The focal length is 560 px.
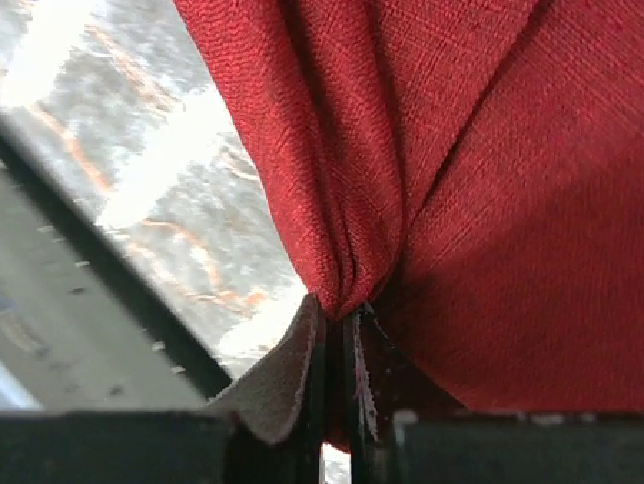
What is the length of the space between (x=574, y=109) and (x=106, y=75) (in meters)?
0.128

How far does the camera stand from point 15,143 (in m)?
0.201

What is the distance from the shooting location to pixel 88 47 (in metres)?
0.162

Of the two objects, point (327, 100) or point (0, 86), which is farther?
point (0, 86)

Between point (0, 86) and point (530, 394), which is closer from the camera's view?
point (530, 394)

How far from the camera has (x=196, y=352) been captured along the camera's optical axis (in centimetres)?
21.1

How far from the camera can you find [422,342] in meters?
0.139

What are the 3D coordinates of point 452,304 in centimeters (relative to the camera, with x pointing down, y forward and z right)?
(1.5, 13.1, 3.1)

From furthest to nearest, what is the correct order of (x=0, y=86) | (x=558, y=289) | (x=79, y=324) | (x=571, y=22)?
1. (x=79, y=324)
2. (x=0, y=86)
3. (x=558, y=289)
4. (x=571, y=22)

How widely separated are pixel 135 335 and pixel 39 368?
79 millimetres

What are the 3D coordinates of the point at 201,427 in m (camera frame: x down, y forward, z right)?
(0.012, 0.037, -0.008)

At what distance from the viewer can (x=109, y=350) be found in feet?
0.770

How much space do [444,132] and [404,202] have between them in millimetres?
18

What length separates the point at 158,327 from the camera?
21.4cm

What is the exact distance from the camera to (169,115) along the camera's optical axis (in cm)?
15.9

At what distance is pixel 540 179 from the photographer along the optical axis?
0.110 meters

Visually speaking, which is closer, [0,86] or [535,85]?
[535,85]

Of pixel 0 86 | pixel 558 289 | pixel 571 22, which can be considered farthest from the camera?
pixel 0 86

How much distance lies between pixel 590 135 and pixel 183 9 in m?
0.085

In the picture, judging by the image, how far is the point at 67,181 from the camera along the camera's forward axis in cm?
19.6

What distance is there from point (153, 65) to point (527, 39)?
100 millimetres

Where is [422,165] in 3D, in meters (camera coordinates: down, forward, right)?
(-0.016, 0.117, 0.021)

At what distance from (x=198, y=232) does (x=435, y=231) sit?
8.4 cm
